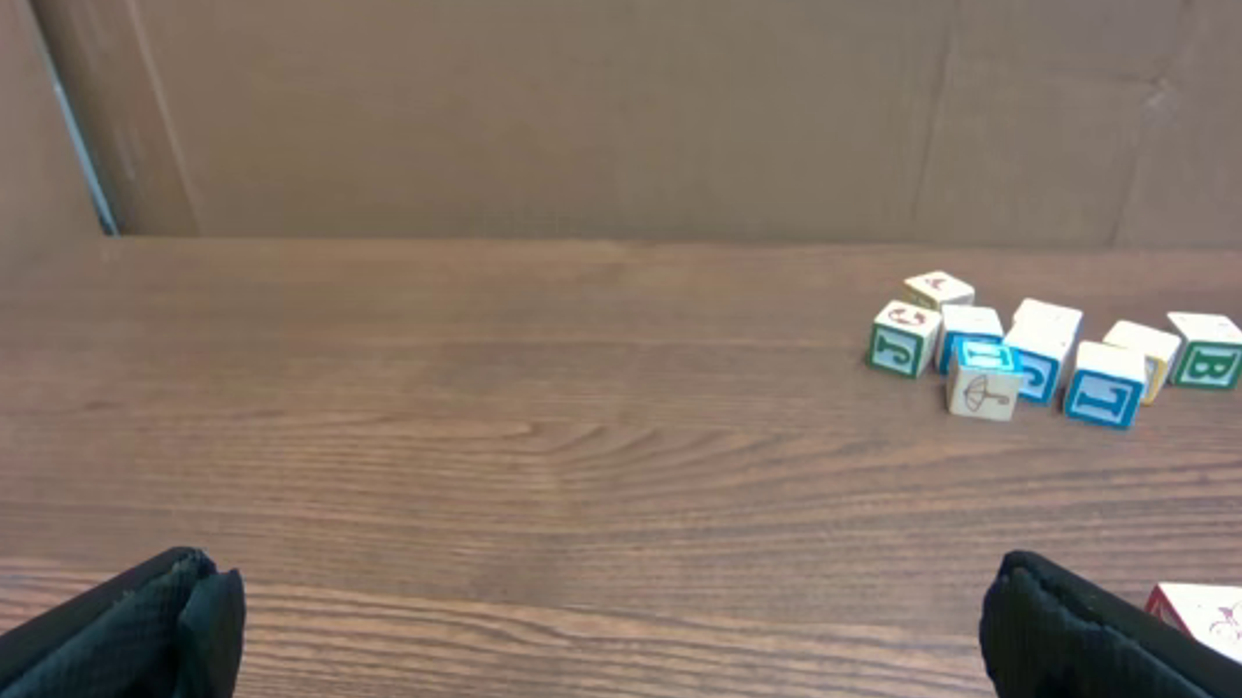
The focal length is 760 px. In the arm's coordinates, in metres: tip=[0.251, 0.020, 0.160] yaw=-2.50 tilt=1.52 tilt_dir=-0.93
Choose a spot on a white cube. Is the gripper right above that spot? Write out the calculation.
White cube: pixel (1224, 615)
Spot straight below the gripper: below the image
Error right in the image: about 0.206 m
Error up in the image: about 0.102 m
Image right, in the arm's axes = (cos(yaw), sin(yaw)) = (cos(-2.50), sin(-2.50)) = (-0.801, -0.598)
Image up, in the arm's axes = (-sin(yaw), cos(yaw)) = (0.598, -0.801)
Move = error right * image right + error up * image up = 0.206 * (-0.801, -0.598) + 0.102 * (0.598, -0.801) = (-0.104, -0.205) m
Goal = tip + move = (0.251, 0.020) + (-0.104, -0.205) = (0.147, -0.185) m
Distance to move = sqrt((-0.104)^2 + (-0.205)^2) = 0.230 m
Lined up (within 0.02 m)? 0.230 >= 0.02, so no
